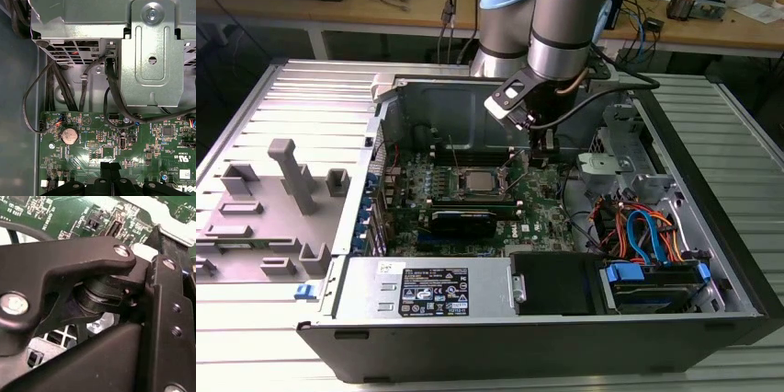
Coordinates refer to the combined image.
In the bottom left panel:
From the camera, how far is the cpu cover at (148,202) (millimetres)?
~185 millimetres.
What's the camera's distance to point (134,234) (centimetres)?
~20 centimetres.
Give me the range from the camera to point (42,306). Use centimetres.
~8 centimetres.
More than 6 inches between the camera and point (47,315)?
No.
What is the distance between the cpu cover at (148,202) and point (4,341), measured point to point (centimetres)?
~14 centimetres.
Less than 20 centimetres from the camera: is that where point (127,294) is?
Yes.
